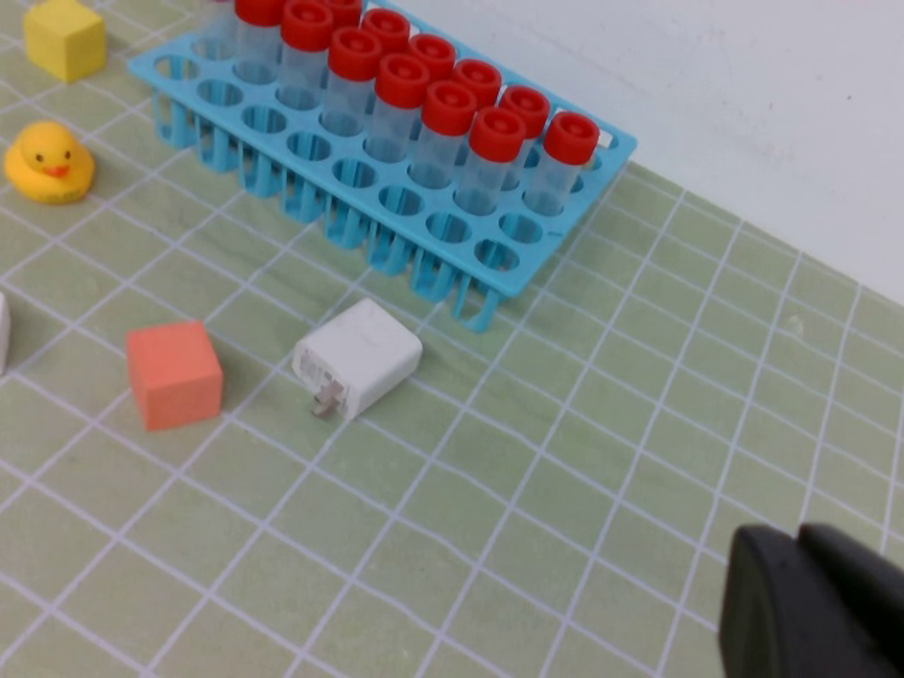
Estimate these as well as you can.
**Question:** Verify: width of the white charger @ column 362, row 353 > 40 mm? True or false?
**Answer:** true

